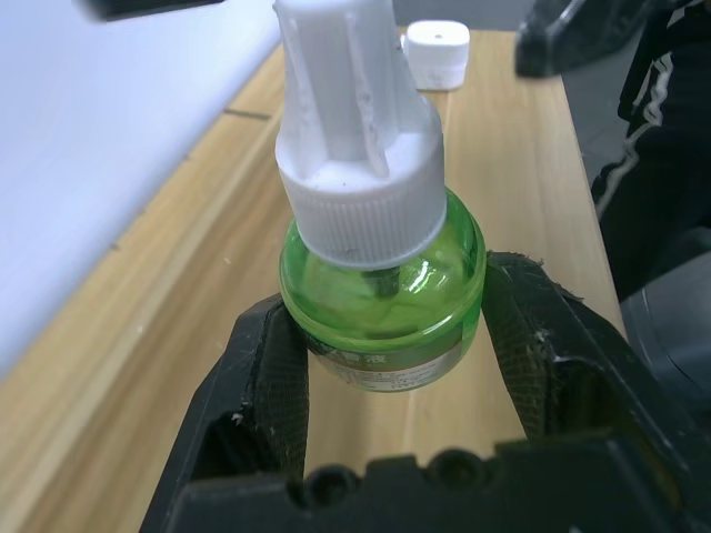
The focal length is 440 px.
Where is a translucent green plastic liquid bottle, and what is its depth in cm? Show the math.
Position in the image: (371, 332)
Opposite edges: (294, 316), (484, 279)
Size in the image = sqrt((484 - 294)^2 + (316 - 279)^2) = 194 px
Real size: about 3.7 cm
Depth = focal length * real size / size in the image = 440 * 3.7 / 194 = 8.4 cm
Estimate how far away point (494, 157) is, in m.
0.317
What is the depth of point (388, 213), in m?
0.066
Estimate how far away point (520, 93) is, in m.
0.406
